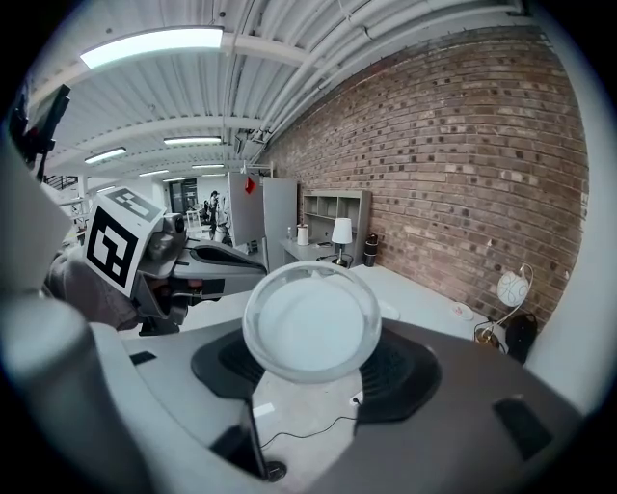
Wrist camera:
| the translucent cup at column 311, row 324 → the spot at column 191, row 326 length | 3.2 feet |
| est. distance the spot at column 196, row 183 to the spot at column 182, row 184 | 1.7 feet |
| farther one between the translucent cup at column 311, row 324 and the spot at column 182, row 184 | the spot at column 182, row 184 |
